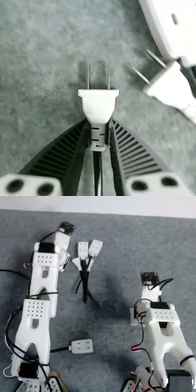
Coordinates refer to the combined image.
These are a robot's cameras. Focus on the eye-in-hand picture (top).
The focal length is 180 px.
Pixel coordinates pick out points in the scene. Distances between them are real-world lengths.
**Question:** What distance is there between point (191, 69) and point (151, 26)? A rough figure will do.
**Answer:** Approximately 3 centimetres.

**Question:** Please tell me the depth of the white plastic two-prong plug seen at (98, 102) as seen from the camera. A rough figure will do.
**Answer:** Approximately 9 centimetres.

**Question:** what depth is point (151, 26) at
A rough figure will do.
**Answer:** Approximately 9 centimetres.

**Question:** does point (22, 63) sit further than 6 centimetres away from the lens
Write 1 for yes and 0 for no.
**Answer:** 1

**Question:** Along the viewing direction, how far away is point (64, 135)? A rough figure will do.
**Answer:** Approximately 10 centimetres.

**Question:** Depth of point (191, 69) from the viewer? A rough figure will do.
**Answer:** Approximately 9 centimetres.

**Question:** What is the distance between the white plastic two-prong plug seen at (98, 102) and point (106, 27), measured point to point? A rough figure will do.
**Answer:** Approximately 4 centimetres.

